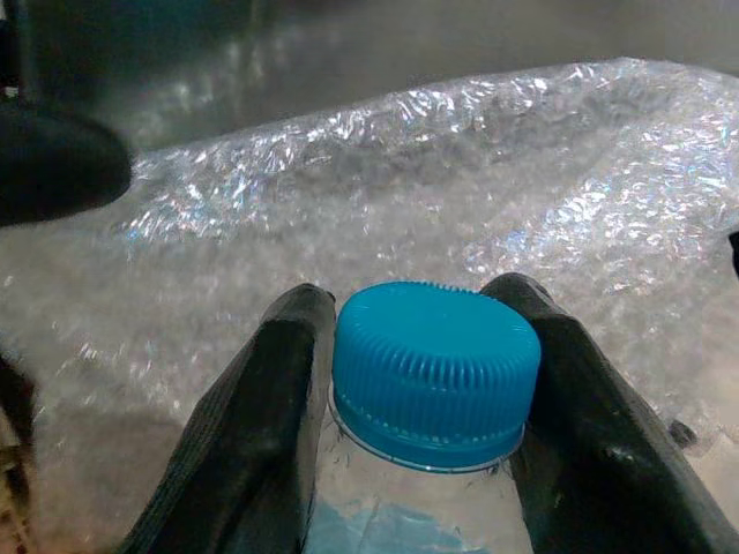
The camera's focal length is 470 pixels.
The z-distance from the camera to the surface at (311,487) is 7.1cm.
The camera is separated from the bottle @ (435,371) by 6.2cm.
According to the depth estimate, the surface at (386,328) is 7.0cm from the camera.
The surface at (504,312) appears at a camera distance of 7.5cm.
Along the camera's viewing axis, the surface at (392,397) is 6.5cm out.
